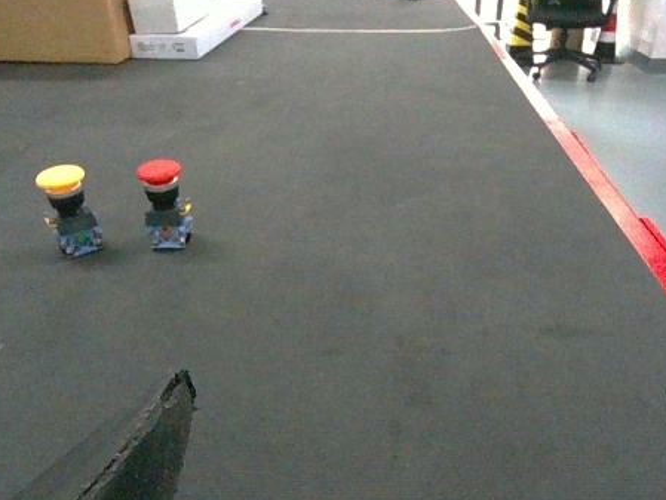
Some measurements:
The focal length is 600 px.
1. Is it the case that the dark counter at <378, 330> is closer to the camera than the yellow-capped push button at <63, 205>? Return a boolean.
true
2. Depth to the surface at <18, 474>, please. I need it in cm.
35.4 centimetres
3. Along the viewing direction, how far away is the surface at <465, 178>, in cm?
70.5 centimetres
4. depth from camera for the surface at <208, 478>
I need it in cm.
34.7 centimetres
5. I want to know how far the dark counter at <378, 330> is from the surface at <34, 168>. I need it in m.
0.522 metres
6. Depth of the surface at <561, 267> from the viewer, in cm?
52.7 centimetres
